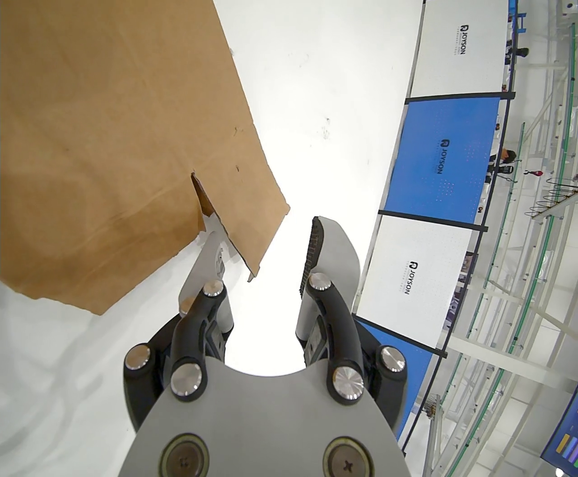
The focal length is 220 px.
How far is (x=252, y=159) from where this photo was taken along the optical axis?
6.33 inches

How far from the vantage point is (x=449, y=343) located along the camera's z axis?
8.470ft

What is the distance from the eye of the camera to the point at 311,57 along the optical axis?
0.629 feet

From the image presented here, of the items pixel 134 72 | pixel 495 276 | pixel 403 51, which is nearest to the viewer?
pixel 134 72

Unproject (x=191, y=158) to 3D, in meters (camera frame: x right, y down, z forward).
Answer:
(-0.047, -0.044, 0.125)

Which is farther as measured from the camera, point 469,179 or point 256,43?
point 469,179

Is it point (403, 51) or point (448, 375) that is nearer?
point (403, 51)

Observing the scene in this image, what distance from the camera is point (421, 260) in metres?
2.571

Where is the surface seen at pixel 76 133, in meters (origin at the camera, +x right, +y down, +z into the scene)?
(-0.078, -0.042, 0.084)

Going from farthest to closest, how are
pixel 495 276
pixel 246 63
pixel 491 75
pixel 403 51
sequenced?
pixel 495 276 > pixel 491 75 > pixel 403 51 > pixel 246 63

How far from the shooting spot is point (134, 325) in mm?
129

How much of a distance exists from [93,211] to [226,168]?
76 mm

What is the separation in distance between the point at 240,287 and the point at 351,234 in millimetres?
253

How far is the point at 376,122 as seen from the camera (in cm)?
35.2

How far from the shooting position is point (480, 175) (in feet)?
7.220

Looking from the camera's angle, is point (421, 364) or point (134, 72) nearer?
point (134, 72)

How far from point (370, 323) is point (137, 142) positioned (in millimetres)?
3373

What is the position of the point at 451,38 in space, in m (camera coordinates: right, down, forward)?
(2.109, -2.327, 2.219)

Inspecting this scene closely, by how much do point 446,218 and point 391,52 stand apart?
9.058 ft

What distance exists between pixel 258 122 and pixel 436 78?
3.479 m

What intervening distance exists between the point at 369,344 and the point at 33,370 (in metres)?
0.148

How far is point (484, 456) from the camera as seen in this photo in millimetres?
3064

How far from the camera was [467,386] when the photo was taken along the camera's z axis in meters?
3.447
